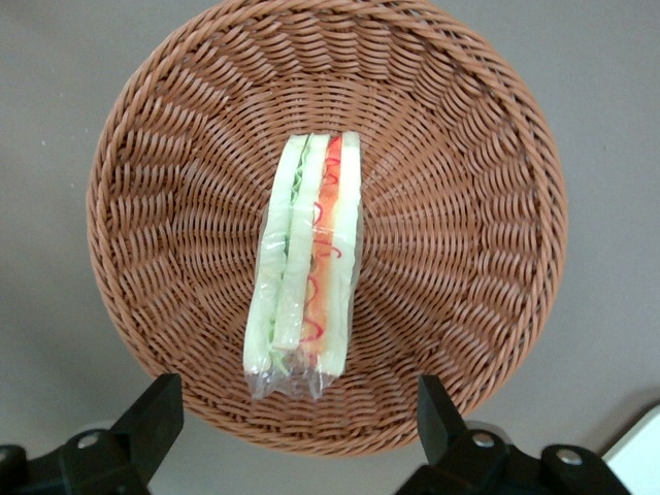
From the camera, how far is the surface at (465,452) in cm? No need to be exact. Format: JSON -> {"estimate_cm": 10}
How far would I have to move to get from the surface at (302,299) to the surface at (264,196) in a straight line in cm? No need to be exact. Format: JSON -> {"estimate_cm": 11}
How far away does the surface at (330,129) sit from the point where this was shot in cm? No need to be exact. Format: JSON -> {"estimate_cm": 27}
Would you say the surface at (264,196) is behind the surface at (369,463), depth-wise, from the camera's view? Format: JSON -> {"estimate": false}
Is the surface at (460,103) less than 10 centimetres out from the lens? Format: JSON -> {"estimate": false}
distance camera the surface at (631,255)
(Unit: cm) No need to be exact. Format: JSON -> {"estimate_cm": 28}
